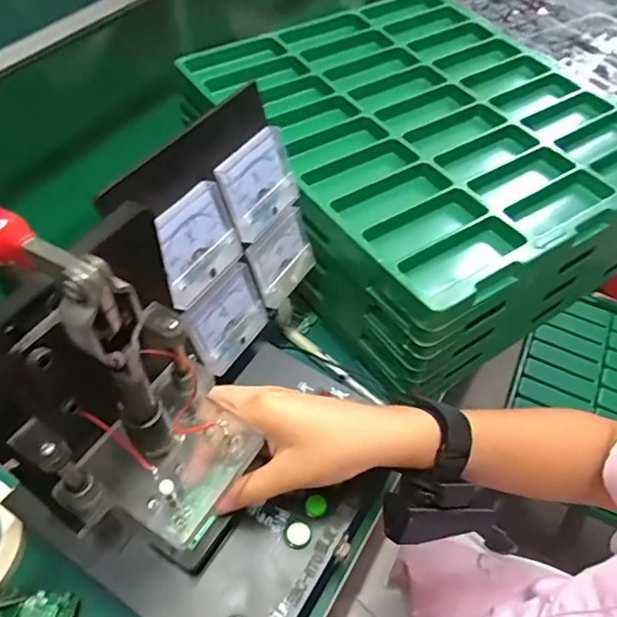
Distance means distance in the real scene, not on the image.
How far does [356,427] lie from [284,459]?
0.160 ft

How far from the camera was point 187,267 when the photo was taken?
13.28 inches

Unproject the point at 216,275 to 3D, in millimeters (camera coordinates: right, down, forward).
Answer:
(-63, -21, 351)

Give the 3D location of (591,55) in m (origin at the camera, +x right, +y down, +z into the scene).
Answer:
(0.438, -0.386, 0.863)

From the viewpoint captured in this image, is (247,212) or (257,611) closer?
(257,611)

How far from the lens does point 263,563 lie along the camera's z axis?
0.318 meters

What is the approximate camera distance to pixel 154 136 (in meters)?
0.618

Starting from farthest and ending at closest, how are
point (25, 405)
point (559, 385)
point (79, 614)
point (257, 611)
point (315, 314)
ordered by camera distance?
1. point (559, 385)
2. point (315, 314)
3. point (79, 614)
4. point (257, 611)
5. point (25, 405)

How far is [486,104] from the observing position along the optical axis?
552 mm

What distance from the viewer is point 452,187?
1.521 ft

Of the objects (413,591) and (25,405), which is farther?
(413,591)

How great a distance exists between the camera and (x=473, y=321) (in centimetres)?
41.5

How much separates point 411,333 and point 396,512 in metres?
0.133

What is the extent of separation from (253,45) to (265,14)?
88.2 centimetres

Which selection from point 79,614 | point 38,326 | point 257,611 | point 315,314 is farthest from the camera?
point 315,314

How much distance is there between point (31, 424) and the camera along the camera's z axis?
23.0 cm

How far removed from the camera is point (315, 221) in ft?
1.469

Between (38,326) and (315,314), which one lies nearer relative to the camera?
(38,326)

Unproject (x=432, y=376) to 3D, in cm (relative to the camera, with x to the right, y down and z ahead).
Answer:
(10.3, 5.8, 42.9)

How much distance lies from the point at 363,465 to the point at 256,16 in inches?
52.64

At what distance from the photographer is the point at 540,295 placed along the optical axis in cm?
47.6

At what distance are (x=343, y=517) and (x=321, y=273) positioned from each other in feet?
0.712

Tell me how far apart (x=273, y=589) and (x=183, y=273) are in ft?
0.693
